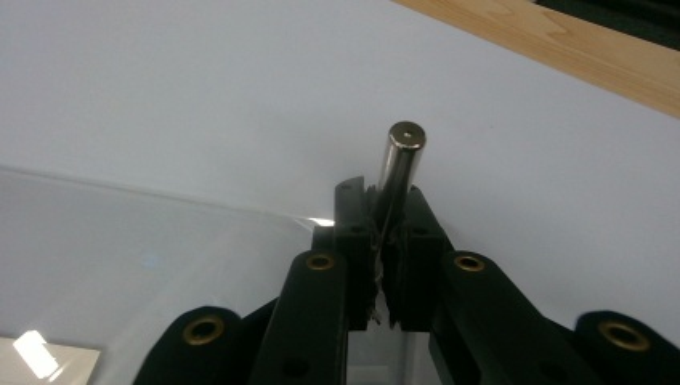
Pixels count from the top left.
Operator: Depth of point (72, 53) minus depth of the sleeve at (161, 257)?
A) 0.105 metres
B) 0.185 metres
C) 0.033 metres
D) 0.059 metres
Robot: D) 0.059 metres
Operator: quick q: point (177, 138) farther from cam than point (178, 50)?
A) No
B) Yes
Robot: A) No
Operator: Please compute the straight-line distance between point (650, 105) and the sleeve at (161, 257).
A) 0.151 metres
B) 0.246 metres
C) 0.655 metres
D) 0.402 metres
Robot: B) 0.246 metres
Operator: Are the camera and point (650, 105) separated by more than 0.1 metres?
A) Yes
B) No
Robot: A) Yes
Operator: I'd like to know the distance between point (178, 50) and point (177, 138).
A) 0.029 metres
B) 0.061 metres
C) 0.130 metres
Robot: B) 0.061 metres
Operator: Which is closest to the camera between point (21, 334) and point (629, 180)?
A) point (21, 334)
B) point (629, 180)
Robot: A) point (21, 334)
